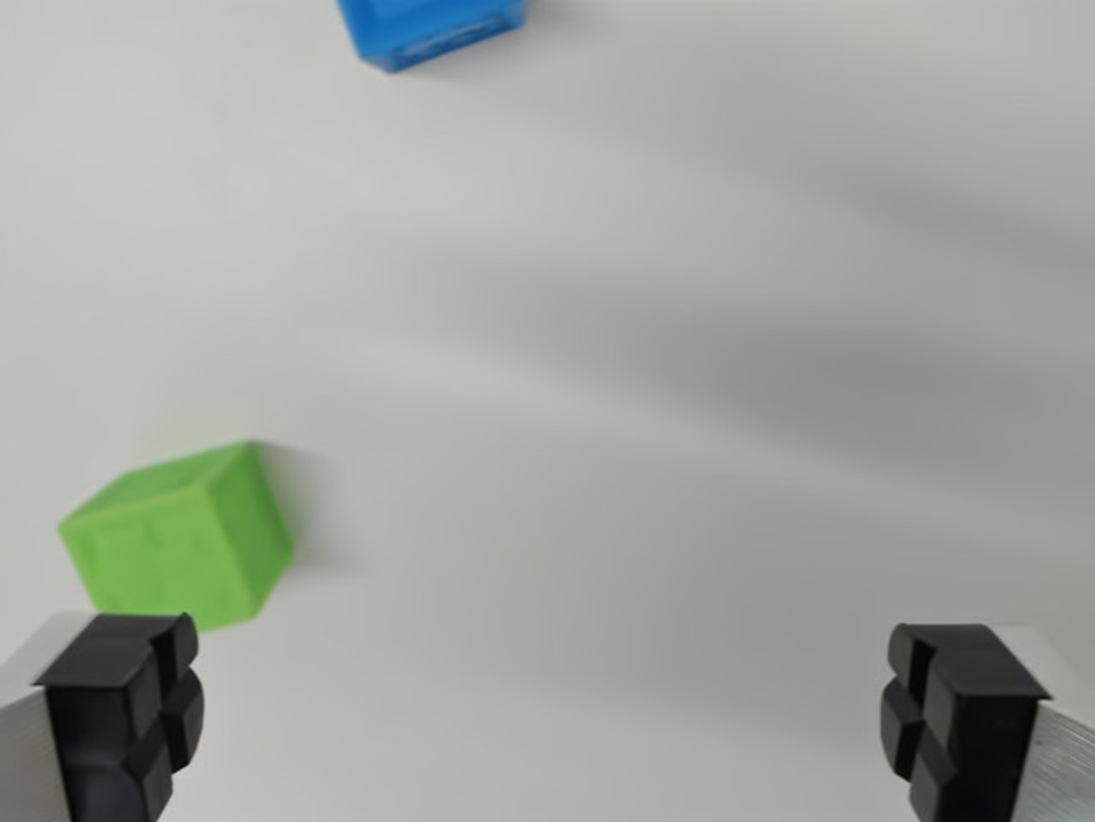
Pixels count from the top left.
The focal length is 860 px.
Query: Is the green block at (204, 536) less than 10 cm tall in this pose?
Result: yes
